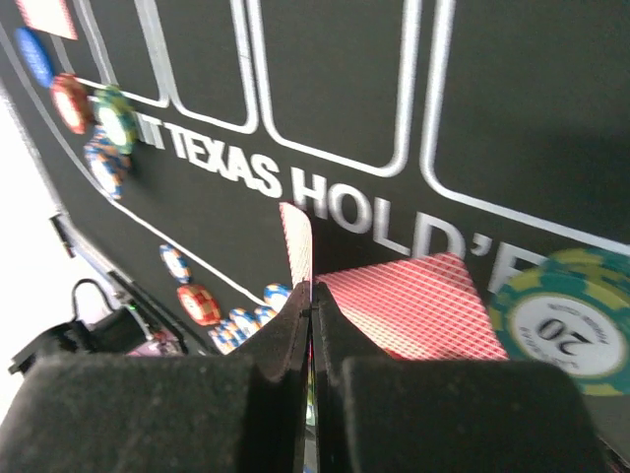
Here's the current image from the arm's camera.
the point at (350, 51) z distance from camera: 13 cm
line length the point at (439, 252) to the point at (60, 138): 44 cm
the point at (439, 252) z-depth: 14 cm
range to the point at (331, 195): 17 cm
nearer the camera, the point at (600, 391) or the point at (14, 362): the point at (600, 391)
